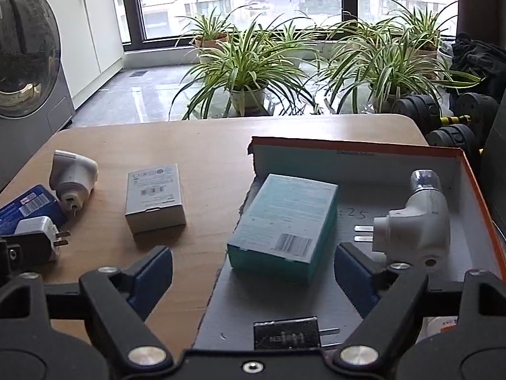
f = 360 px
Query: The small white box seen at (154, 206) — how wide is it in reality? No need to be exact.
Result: around 2 inches
